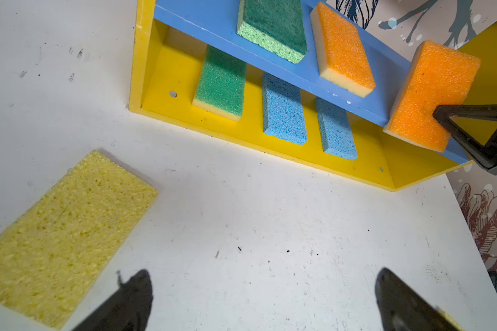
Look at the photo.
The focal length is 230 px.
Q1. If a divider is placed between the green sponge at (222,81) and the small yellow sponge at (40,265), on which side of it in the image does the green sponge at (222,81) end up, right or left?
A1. Right

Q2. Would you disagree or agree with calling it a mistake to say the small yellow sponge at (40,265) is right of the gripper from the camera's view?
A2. Agree

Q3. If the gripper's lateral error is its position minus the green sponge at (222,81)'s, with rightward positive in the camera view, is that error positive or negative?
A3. Positive

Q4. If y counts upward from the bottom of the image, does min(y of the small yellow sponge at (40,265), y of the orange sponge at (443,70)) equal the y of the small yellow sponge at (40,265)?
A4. Yes

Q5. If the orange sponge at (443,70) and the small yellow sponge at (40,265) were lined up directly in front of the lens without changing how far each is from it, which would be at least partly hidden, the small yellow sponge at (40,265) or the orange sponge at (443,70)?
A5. The orange sponge

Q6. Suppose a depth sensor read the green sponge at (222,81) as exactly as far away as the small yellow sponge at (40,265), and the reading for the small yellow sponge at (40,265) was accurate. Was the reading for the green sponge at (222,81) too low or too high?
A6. Too low

